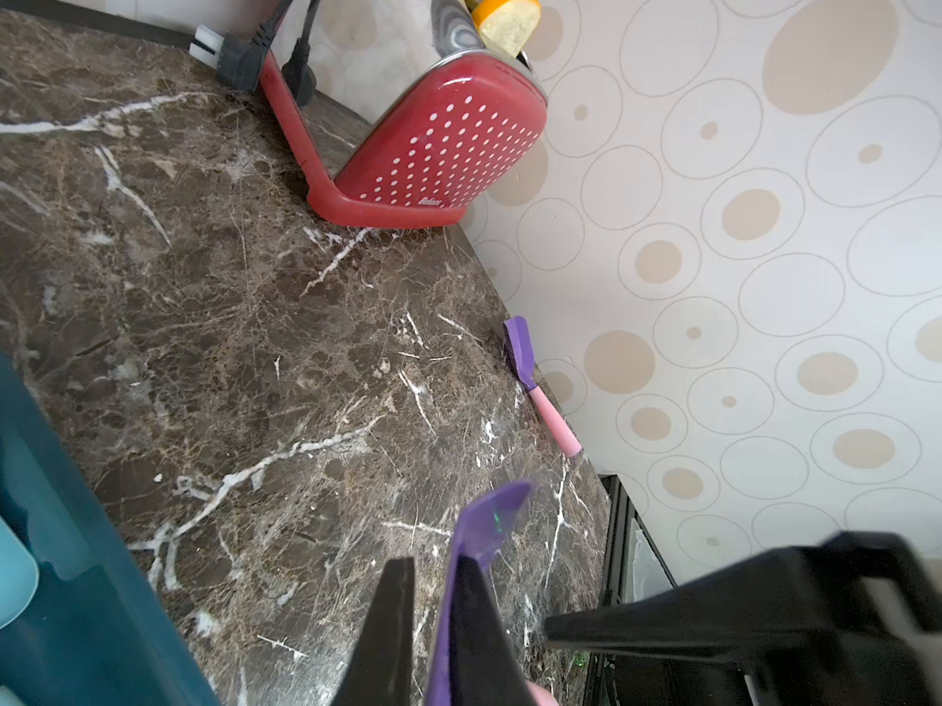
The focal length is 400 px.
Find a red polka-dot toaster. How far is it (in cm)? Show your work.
Location: (401, 172)
Edges: (275, 114), (546, 114)
Size in pixels = 546 - 275 = 271 px
Real size ≈ 27.3 cm
Distance = focal length · real size / size in pixels = 400 · 27.3 / 271 = 40.3 cm
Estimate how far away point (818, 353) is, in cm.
52.7
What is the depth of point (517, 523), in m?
0.444
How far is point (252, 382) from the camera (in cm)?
27.8
